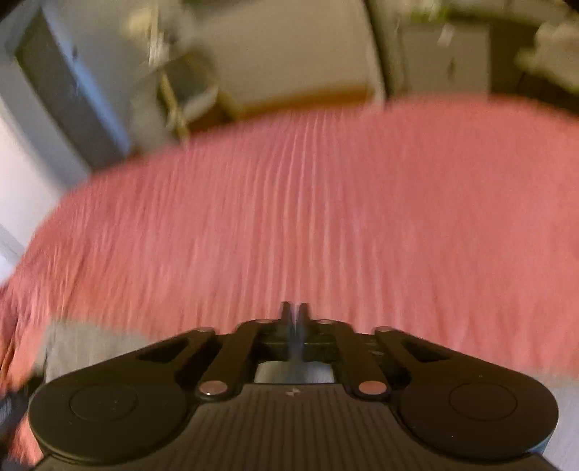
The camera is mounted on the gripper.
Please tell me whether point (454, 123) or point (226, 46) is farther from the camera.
point (226, 46)
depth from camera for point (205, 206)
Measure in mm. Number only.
333
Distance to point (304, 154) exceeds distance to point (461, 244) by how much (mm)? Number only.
141
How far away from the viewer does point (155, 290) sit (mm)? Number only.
282
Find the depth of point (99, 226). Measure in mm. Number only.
418
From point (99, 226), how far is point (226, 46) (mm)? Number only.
1517
